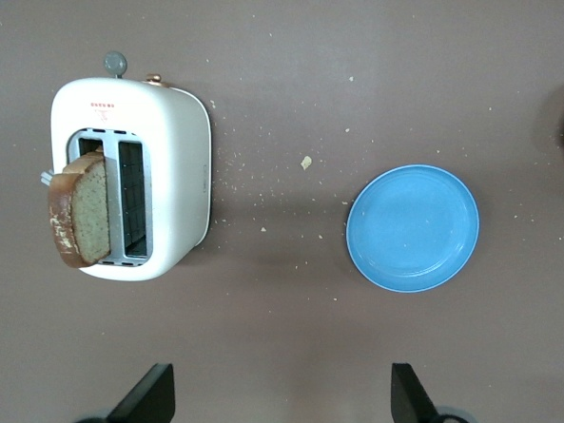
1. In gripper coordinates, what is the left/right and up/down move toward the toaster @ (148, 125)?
Left by 6.0 inches, up by 6.0 inches.
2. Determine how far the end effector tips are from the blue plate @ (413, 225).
Roughly 17.4 inches.
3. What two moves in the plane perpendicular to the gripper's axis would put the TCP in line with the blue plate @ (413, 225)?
Right by 6.8 inches, up by 1.4 inches.
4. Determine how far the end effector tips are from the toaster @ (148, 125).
Roughly 12.3 inches.
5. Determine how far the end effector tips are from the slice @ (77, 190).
Roughly 11.4 inches.
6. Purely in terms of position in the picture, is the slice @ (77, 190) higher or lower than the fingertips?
Higher.
